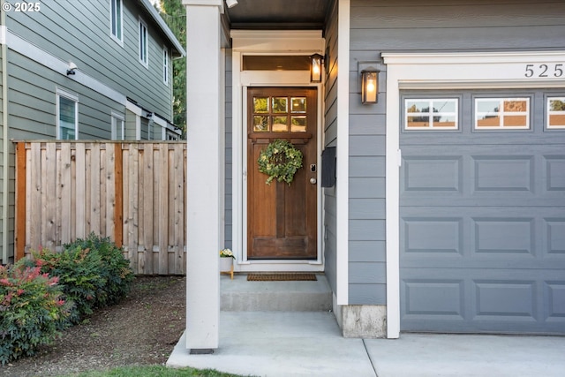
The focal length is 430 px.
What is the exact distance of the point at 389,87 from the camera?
11.8 feet

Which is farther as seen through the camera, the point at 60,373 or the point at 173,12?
the point at 173,12

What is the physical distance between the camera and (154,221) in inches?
227

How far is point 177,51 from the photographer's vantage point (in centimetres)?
1395

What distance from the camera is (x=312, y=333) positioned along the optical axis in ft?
12.1

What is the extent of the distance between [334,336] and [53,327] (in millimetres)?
2225

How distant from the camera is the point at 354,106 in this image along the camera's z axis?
11.9ft

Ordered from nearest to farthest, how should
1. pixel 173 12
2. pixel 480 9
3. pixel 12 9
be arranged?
1. pixel 480 9
2. pixel 12 9
3. pixel 173 12

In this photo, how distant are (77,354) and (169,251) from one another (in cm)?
247

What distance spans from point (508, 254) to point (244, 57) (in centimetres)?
338

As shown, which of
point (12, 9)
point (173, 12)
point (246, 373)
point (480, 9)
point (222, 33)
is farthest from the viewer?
point (173, 12)

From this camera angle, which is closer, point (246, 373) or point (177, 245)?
point (246, 373)

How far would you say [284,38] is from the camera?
482 centimetres

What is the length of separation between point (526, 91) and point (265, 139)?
104 inches

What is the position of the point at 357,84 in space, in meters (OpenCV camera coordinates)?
(0.63, -0.88, 3.61)

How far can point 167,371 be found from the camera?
9.69ft

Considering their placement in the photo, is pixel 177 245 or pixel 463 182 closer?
pixel 463 182

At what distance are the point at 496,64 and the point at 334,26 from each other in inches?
56.3

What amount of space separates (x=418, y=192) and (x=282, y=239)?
1812mm

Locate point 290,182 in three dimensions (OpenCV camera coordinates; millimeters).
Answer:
(86, -71, 4895)

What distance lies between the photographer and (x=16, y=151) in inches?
216

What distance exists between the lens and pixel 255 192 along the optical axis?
495 centimetres

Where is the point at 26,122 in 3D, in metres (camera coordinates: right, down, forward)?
(-3.41, -0.88, 5.70)
